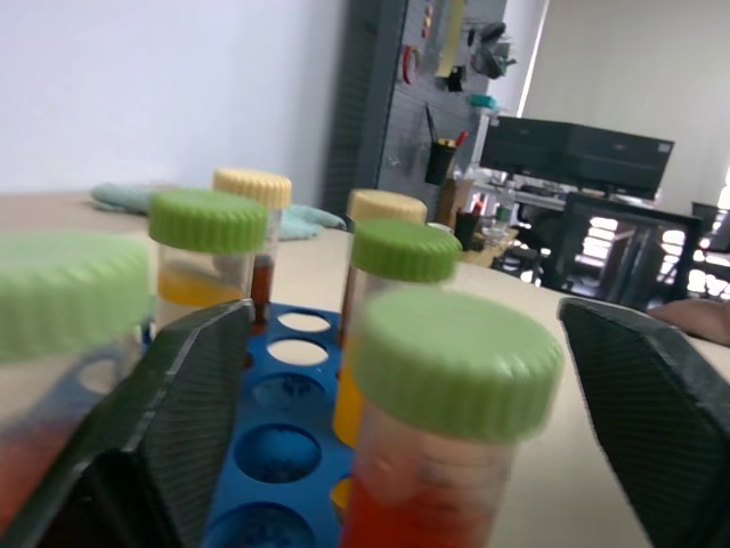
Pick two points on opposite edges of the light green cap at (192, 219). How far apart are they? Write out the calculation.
Actual size ≈ 3.5 cm
Opposite edges: (151, 215), (264, 227)
Size in the image = √((264 - 151)² + (227 - 215)²) = 114 px
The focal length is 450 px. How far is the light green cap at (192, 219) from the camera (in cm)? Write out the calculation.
Distance from the camera = focal length × actual size / size in the image = 450 × 3.5 / 114 = 13.8 cm
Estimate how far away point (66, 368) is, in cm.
7.2
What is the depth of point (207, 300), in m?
0.145
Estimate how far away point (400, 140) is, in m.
1.198
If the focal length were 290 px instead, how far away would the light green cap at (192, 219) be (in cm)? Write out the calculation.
Distance from the camera = focal length × actual size / size in the image = 290 × 3.5 / 114 = 8.9 cm
